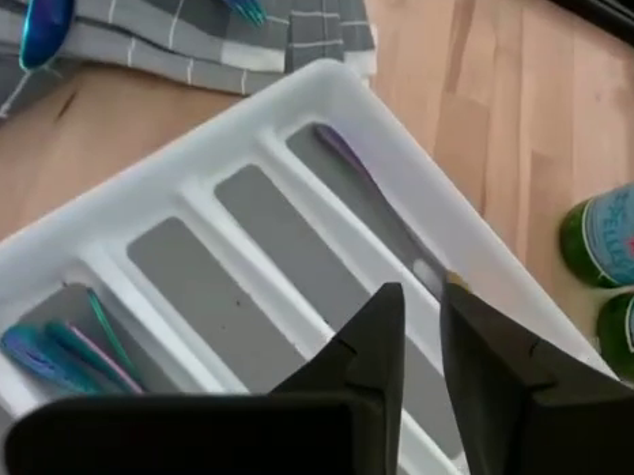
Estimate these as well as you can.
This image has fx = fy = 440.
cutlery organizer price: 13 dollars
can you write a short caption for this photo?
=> a robot gripper hovers over a white cutlery tray holding a few shiny, colorful utensils.
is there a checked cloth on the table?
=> yes, there's a grey cloth with a white check pattern at the top left.
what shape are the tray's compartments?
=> long, narrow rectangles
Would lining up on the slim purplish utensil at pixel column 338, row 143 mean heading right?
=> No.
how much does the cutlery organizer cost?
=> the cutlery organizer costs 13 dollars.
